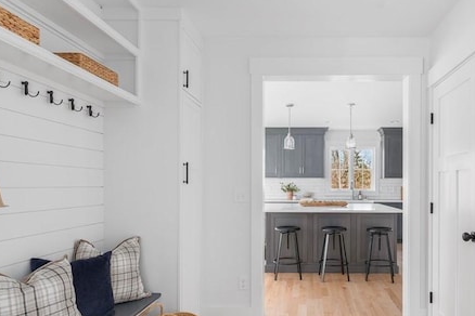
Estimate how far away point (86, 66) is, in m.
2.04
